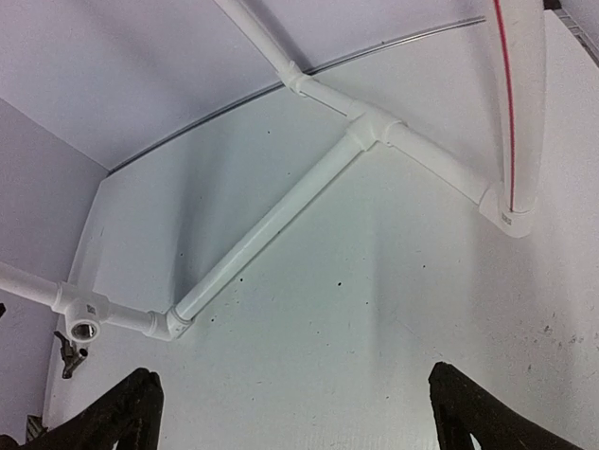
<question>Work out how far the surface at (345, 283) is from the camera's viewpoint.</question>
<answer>Around 0.310 meters.</answer>
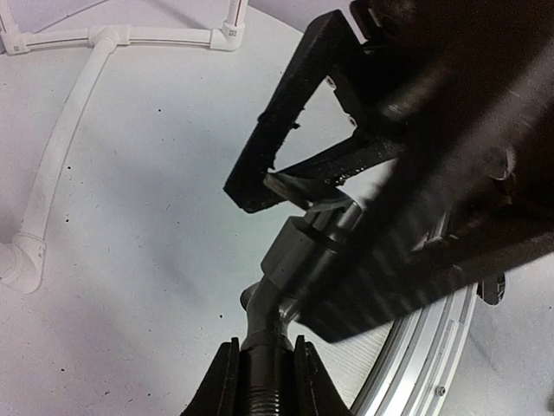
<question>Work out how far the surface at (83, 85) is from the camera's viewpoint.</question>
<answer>Around 0.295 meters.</answer>
